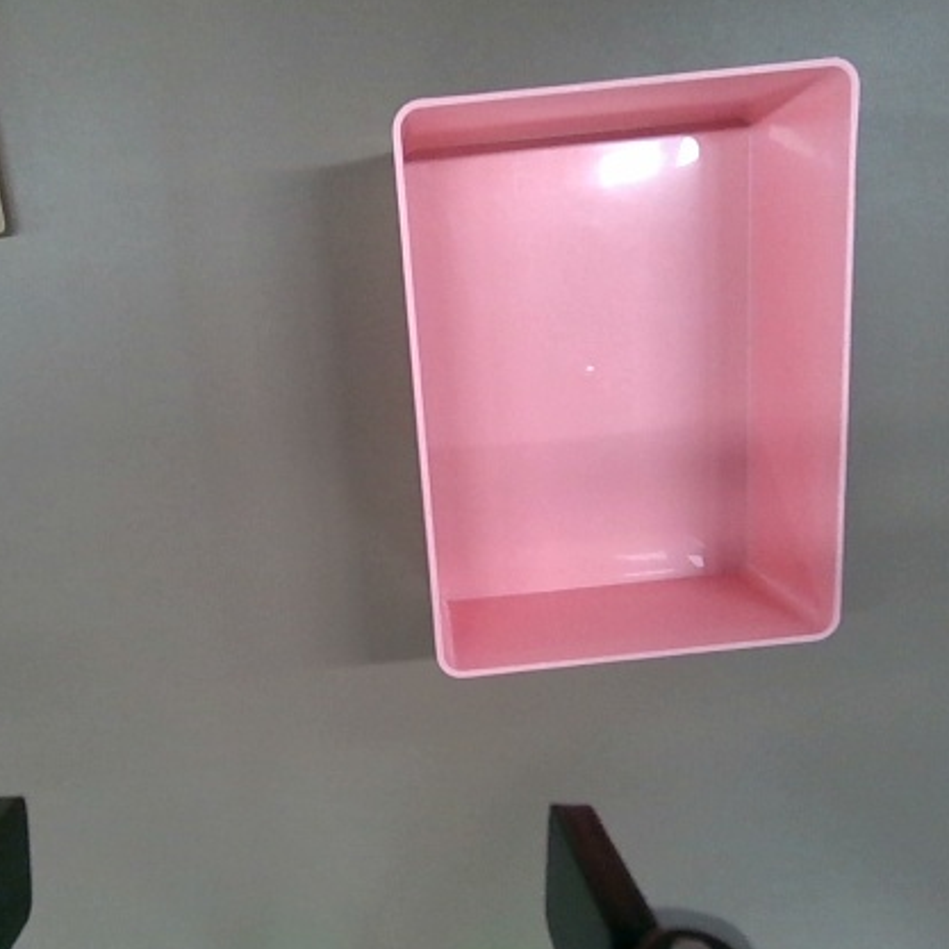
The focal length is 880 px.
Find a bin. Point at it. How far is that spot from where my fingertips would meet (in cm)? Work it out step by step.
Where the fingertips would meet: pixel (295, 820), depth: about 16.4 cm
Bin: pixel (622, 369), depth: about 57.7 cm
Forward = object depth - fingertip depth = 57.7 - 16.4 = 41.3 cm
Right of the fingertips: about 18.7 cm
Down from the fingertips: about -14.5 cm
Straight-line distance = sqrt(forward^2 + right^2 + down^2) = sqrt(41.3^2 + 18.7^2 + (-14.5)^2) = 47.6 cm
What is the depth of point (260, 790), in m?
0.651
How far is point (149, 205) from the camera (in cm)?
54.9
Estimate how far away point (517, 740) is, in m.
0.644
